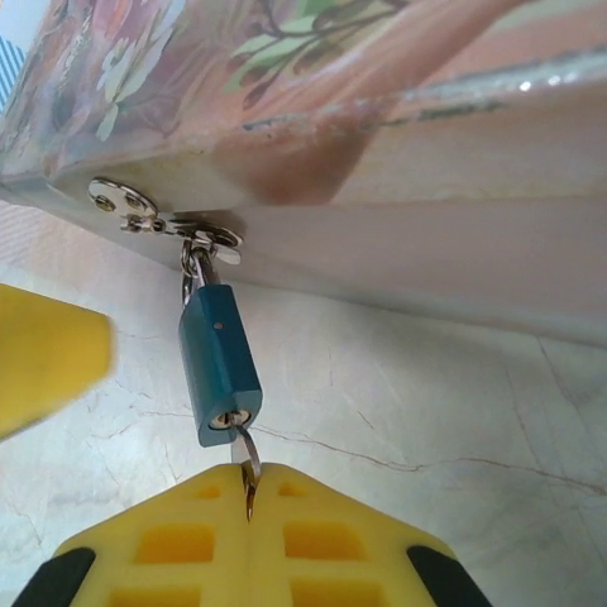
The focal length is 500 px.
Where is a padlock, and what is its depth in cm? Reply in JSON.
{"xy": [216, 357], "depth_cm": 9.1}
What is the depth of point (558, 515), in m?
0.094
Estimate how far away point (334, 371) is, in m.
0.144
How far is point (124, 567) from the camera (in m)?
0.060
